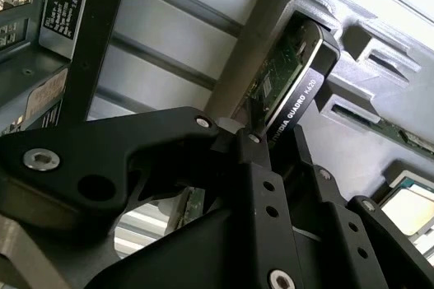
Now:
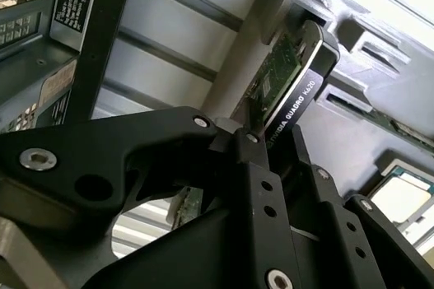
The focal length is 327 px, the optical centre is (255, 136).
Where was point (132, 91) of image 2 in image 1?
[127, 100]
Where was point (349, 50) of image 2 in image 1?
[355, 58]
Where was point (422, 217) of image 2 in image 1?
[432, 229]
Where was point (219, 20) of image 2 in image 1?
[218, 25]
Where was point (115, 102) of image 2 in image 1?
[110, 111]
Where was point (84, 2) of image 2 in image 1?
[75, 7]
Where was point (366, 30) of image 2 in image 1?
[373, 36]
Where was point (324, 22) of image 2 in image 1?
[328, 30]
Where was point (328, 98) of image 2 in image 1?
[333, 109]
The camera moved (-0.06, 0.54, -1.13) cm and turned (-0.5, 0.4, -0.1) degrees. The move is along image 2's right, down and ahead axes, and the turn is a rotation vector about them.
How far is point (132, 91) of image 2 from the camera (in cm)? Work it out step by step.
Same point in image 1: (127, 100)
Lens distortion: small
Corrected for the turn = (127, 100) rotated by (0.5, -0.4, 0.1) degrees = (124, 97)
Disparity in x = 124 - 132 = -8 px, too small to triangulate
Depth ~ 23.0 cm
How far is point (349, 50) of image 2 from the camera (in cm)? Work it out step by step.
Same point in image 1: (355, 58)
Lens distortion: small
Corrected for the turn = (355, 58) rotated by (0.5, -0.4, 0.1) degrees = (353, 55)
Disparity in y = 55 - 50 = 5 px, too small to triangulate
Depth ~ 18.5 cm
